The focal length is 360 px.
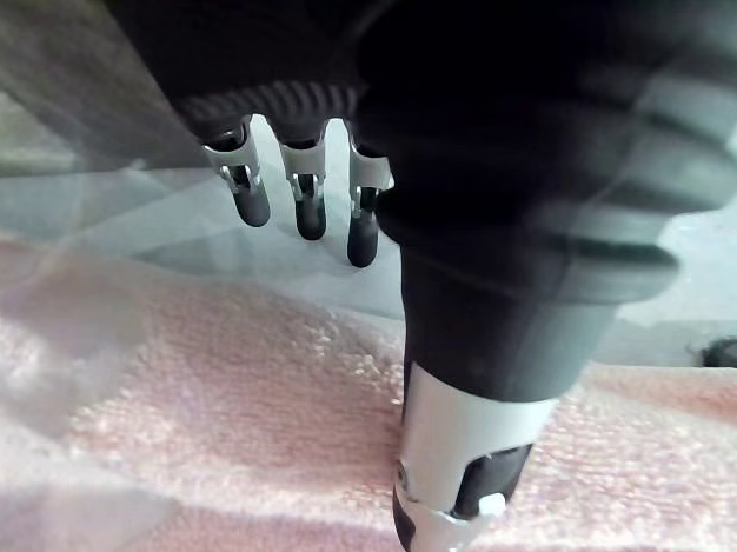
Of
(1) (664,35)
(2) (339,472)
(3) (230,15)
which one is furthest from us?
(2) (339,472)

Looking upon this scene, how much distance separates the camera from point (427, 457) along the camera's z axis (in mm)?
72

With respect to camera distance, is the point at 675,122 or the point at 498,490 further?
the point at 498,490

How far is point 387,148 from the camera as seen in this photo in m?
0.06

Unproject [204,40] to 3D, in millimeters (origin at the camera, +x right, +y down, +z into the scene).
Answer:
(-33, -47, 74)

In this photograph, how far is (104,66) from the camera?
0.12 meters

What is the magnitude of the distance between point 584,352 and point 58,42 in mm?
169

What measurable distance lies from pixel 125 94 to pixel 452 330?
0.14m

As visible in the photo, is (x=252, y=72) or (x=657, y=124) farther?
(x=252, y=72)

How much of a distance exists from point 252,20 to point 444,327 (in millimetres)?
65

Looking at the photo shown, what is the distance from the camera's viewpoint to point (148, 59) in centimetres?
8.2

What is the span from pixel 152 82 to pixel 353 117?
3.98 inches

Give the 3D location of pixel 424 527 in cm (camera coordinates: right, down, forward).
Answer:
(1.2, 5.6, 7.8)

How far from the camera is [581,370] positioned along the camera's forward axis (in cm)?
6.5

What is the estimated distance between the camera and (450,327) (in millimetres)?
60

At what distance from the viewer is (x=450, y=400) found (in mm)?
65

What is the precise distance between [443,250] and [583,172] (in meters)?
0.02

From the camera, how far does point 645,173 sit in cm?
4.7

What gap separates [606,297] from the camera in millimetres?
54

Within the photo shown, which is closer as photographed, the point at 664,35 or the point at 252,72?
the point at 664,35

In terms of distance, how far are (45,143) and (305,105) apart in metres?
0.12

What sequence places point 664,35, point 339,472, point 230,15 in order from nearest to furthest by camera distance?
1. point 664,35
2. point 230,15
3. point 339,472

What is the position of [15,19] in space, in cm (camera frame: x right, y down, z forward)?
(-10.6, -7.7, 10.8)
